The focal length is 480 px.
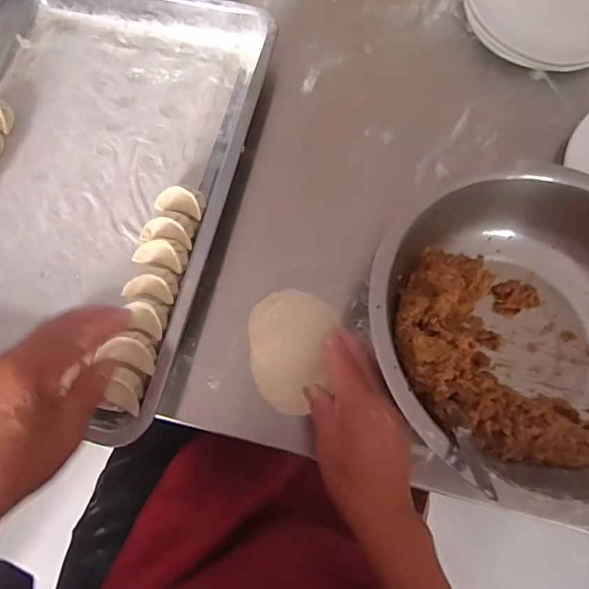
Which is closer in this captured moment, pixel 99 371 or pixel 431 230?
pixel 99 371

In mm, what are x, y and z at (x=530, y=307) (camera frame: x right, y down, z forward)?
(230, 8, 501)

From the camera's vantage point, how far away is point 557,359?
1.596 ft

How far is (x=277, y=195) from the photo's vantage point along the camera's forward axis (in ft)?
1.764

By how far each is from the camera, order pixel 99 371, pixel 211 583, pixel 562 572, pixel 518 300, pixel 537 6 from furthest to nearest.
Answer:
pixel 562 572
pixel 537 6
pixel 518 300
pixel 211 583
pixel 99 371

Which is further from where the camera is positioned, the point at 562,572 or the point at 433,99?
the point at 562,572

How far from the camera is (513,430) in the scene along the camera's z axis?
440 millimetres

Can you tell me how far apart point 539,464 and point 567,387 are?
8.5 cm

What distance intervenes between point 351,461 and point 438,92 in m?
0.435

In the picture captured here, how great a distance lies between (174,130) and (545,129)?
0.426 metres

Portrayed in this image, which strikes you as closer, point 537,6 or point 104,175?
point 104,175

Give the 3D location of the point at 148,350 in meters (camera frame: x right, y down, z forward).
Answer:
(-0.138, 0.050, 0.445)

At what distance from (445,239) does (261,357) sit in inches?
8.55

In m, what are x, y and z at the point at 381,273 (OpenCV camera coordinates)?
(0.071, -0.021, 0.414)

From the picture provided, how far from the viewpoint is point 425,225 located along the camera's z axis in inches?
17.92

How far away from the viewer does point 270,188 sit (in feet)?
1.775

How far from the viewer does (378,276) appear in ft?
1.356

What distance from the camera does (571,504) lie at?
37.6 cm

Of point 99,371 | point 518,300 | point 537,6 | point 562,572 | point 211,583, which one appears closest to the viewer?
point 99,371

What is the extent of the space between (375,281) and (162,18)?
1.397 feet

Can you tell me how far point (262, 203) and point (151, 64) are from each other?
0.226 metres

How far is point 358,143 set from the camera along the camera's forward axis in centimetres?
54.4

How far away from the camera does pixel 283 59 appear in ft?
1.906
